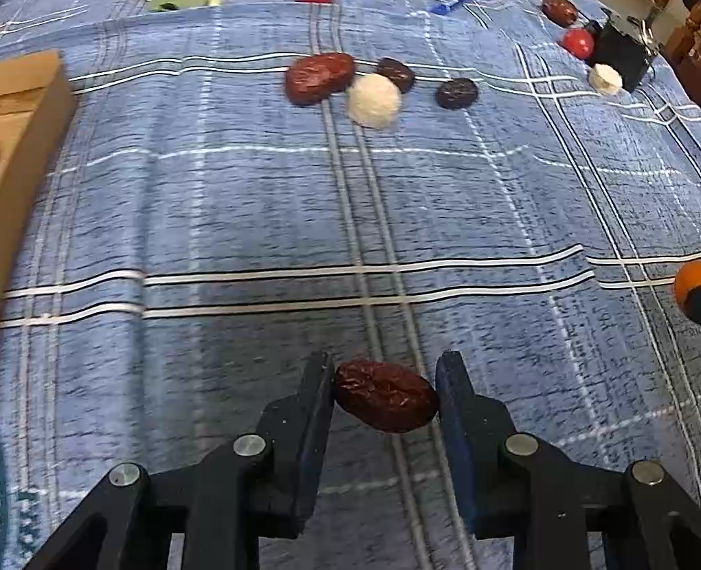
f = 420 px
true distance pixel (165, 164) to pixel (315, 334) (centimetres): 11.4
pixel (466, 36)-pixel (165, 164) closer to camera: pixel (165, 164)
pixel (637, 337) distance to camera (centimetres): 17.8
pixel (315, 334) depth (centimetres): 16.3
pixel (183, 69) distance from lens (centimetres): 22.4
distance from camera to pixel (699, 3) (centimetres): 158.9
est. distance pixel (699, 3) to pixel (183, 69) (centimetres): 324.5
